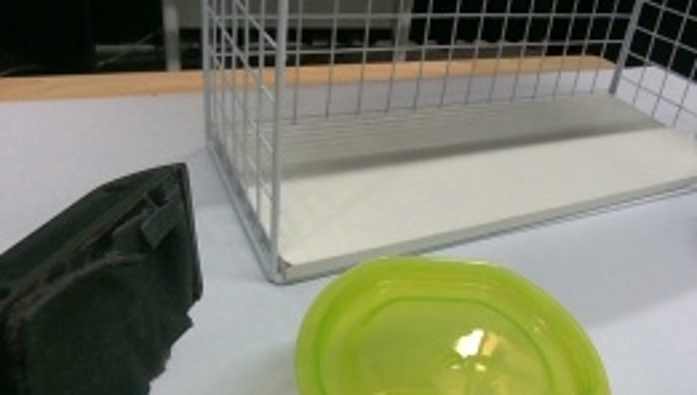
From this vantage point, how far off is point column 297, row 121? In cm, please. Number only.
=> 44.2
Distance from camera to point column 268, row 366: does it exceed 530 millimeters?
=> No
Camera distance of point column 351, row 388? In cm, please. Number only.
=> 18.8
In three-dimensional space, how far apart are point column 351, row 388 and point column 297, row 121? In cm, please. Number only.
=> 28.3
